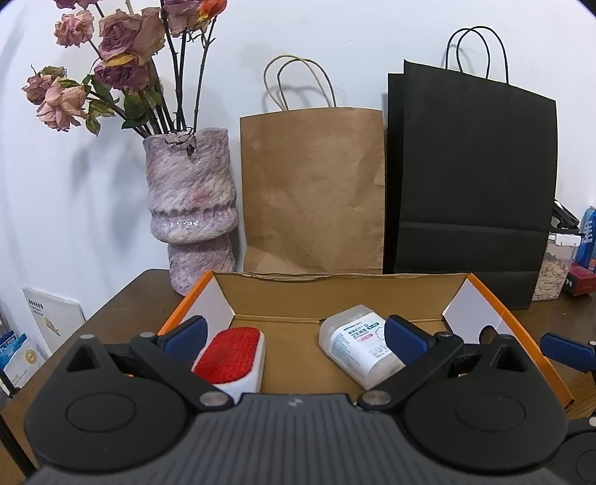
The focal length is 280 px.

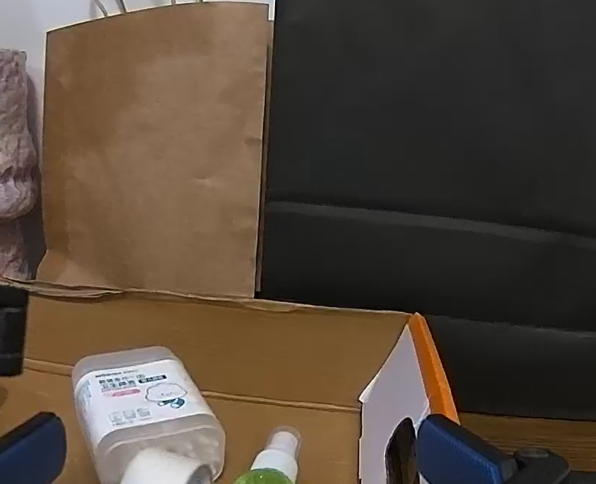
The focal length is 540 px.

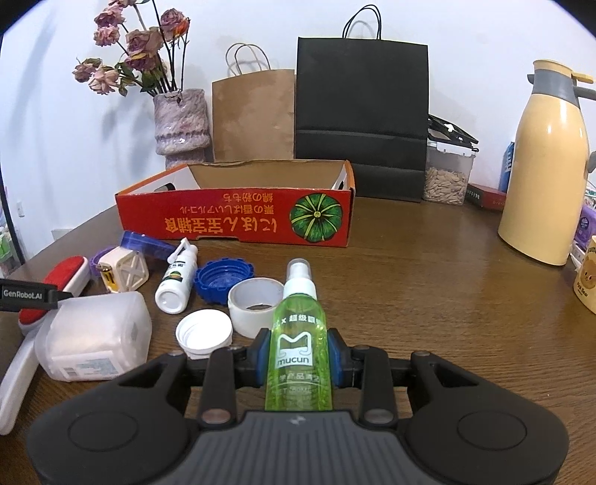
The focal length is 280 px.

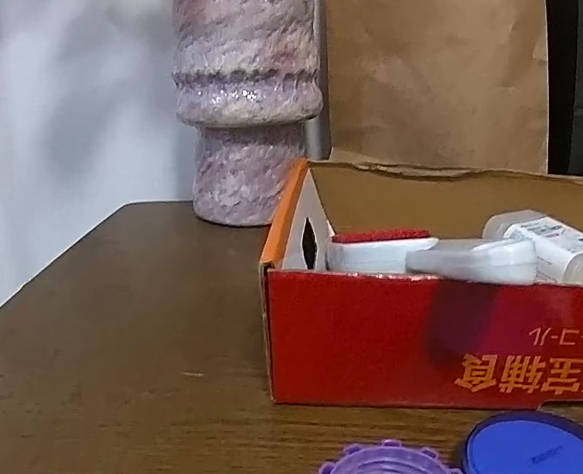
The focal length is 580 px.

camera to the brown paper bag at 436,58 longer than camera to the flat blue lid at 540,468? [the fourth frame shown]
Yep
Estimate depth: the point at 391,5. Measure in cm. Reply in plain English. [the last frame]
Looking through the camera, the point at 391,5 is about 49.1 cm away.
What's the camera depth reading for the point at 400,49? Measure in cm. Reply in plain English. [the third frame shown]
Judging by eye, the point at 400,49 is 36.1 cm from the camera.
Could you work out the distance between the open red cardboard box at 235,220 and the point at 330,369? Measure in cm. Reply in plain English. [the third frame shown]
The point at 330,369 lies at a distance from the open red cardboard box at 235,220 of about 24.4 cm.
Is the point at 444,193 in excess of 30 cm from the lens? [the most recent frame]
Yep
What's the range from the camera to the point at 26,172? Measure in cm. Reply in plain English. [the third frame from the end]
In camera coordinates, the point at 26,172 has a depth of 42.0 cm.
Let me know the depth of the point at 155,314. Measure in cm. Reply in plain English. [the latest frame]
The point at 155,314 lies at roughly 35.7 cm from the camera.
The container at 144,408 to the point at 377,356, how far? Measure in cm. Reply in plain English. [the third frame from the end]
Taking depth into account, the container at 144,408 and the point at 377,356 are 14.5 cm apart.
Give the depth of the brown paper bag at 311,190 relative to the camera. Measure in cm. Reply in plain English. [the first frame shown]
The brown paper bag at 311,190 has a depth from the camera of 35.8 cm.
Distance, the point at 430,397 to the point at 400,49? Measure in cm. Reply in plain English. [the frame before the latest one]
As the crow flies, the point at 430,397 to the point at 400,49 is 54.9 cm.
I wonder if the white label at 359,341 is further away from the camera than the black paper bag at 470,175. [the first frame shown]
Nope
